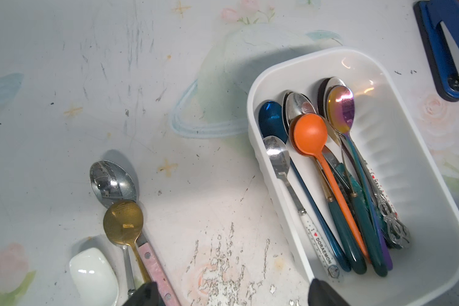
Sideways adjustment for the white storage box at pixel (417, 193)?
Right by 20.2 centimeters.

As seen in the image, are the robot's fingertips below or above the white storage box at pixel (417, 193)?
Below.

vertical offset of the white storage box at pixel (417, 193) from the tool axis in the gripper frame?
Down by 4.0 centimeters.

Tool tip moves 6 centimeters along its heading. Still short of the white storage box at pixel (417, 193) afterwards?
Yes.

